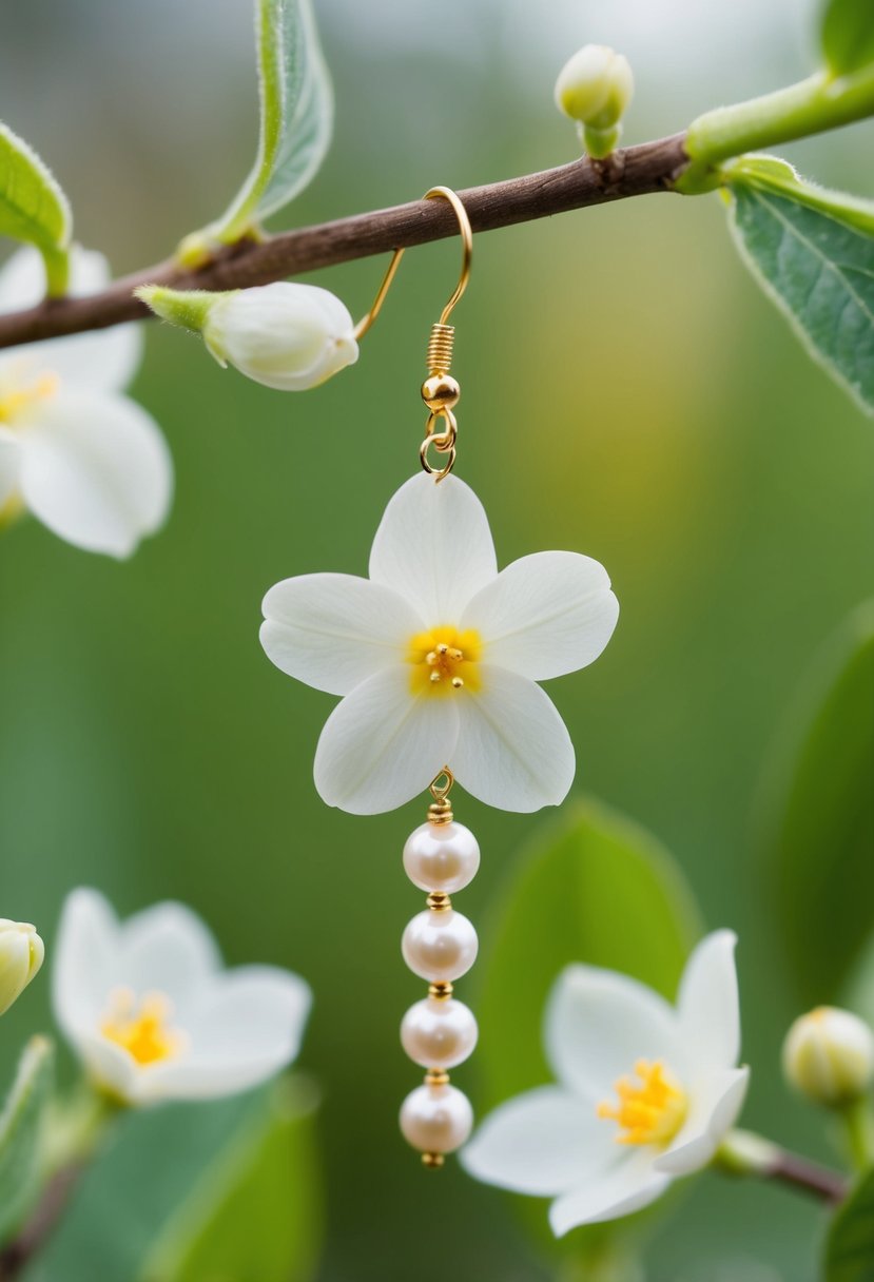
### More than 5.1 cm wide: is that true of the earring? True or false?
false

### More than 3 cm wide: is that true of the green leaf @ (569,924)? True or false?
false

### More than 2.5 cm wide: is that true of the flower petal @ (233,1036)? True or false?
false

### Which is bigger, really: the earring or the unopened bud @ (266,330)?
the earring

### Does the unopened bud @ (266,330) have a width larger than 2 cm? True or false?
false

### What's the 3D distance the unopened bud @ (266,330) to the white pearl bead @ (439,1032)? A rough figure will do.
6 cm

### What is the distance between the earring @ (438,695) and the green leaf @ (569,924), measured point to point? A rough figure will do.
5 cm

